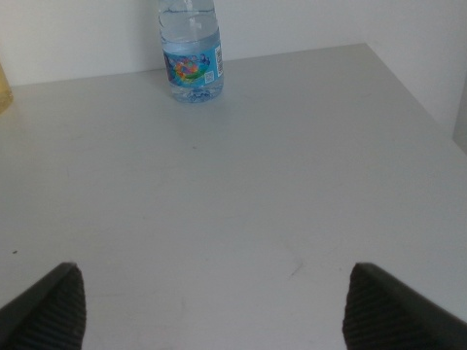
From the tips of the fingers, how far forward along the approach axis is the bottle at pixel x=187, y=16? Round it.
39 cm in the pointing direction.
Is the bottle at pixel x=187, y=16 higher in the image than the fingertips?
Yes.
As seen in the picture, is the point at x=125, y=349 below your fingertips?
Yes.
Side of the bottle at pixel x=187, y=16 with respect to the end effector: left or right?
The bottle at pixel x=187, y=16? left.
